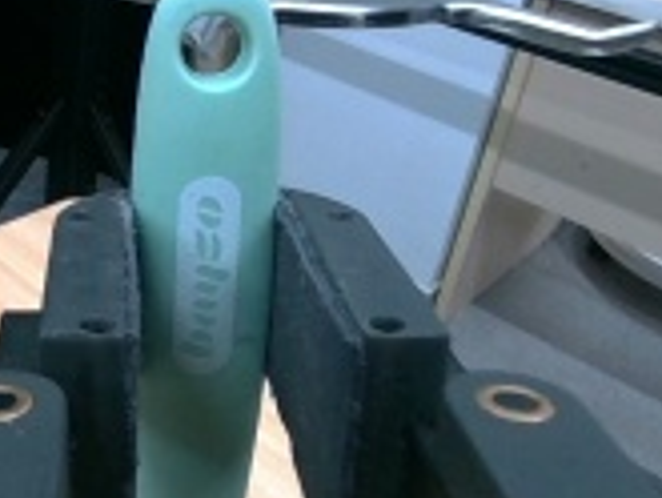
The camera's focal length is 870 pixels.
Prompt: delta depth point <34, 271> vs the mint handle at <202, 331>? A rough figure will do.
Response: The additional distance from the camera to point <34, 271>, beyond the mint handle at <202, 331>, is 59 cm.

